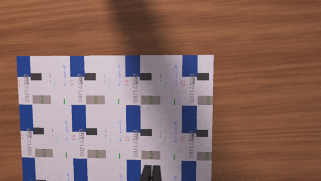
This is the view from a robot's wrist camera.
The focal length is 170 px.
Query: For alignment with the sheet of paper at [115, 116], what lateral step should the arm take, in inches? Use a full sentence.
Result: Centering the tool tip on the sheet of paper at [115, 116] calls for a sideways translation of 2.4 in to the left.
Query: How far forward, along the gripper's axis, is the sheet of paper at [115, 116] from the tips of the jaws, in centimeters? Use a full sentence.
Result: Only counting the approach direction, the sheet of paper at [115, 116] is forward of the fingertip plane by 10.4 cm.
